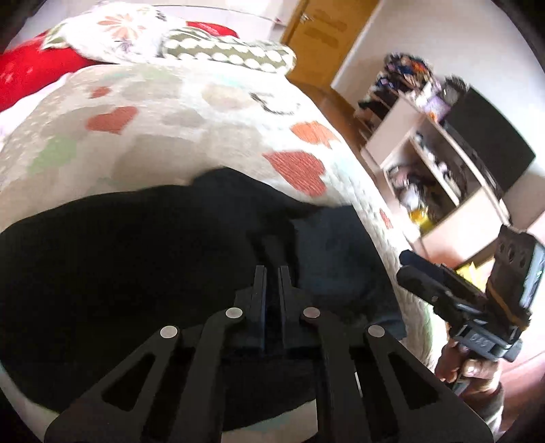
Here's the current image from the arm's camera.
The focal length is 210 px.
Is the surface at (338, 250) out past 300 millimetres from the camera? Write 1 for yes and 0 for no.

0

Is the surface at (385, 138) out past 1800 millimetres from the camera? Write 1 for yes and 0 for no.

0

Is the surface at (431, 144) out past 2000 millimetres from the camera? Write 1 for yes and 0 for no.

0

